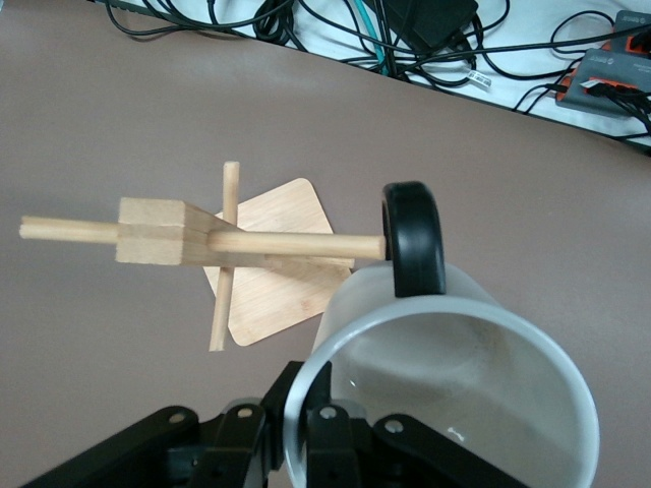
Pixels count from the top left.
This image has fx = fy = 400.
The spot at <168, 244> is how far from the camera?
Approximately 14.8 cm.
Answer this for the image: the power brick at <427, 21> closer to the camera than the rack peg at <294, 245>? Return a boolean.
False
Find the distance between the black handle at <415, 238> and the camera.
Approximately 12.8 cm.
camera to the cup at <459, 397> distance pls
Approximately 19.4 cm.
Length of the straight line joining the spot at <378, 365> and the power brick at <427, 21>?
Approximately 45.1 cm.
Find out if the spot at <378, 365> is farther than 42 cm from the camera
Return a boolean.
False
